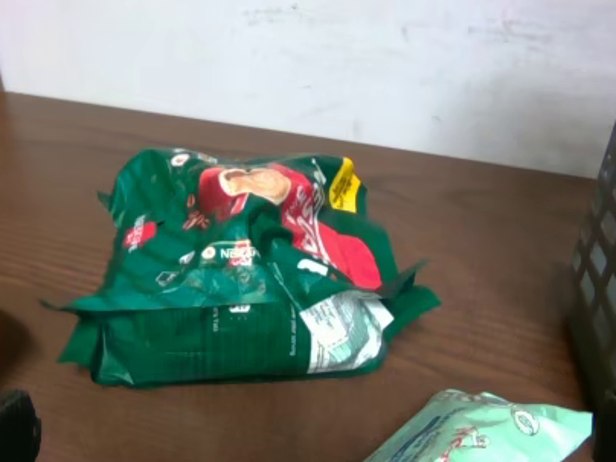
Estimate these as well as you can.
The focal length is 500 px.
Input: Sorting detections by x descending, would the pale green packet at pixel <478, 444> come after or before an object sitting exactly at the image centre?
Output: before
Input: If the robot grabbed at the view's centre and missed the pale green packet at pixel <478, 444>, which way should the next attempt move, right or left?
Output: right
